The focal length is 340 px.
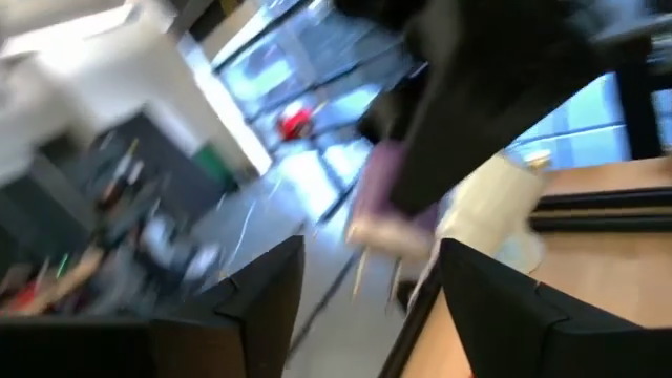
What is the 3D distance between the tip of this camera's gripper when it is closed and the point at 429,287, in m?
0.467

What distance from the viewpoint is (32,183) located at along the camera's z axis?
2.717 metres

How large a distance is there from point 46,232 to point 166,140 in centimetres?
205.3

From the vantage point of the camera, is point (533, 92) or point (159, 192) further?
point (159, 192)

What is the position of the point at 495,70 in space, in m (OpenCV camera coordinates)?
(0.050, -0.039, 0.108)

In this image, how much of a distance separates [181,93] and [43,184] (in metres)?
2.271

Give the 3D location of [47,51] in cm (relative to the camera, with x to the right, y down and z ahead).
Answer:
(-321.8, -155.1, 371.5)

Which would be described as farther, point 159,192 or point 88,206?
point 159,192

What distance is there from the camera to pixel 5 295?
7.844 ft

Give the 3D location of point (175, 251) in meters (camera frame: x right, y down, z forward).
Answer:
(-1.680, 0.608, 3.481)

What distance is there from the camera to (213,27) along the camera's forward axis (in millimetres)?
4088

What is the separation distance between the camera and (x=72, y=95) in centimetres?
389.0

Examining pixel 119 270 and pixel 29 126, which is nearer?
pixel 119 270

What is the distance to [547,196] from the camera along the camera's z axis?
569 mm

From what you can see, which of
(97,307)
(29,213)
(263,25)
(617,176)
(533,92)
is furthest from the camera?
(263,25)

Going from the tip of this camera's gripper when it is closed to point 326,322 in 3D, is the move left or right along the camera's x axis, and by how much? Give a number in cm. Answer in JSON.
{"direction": "left", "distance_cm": 8.4}

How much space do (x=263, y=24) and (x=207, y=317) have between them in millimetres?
4326

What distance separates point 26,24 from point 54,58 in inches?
20.70

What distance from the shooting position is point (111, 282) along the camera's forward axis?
249.0 centimetres

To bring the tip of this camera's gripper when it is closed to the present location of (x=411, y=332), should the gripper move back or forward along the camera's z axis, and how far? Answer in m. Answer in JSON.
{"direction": "forward", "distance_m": 0.382}

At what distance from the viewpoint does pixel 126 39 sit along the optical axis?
13.615 feet

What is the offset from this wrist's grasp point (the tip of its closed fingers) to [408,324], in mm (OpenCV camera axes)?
(93, 177, 392)

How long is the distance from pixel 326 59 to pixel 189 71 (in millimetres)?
2071

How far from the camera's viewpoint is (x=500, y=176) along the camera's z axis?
44.3cm

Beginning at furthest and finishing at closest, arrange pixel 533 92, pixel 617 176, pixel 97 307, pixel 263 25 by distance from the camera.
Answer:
pixel 263 25 > pixel 97 307 > pixel 617 176 > pixel 533 92

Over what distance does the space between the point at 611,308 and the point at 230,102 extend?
16.020ft

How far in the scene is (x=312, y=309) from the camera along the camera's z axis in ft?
6.801
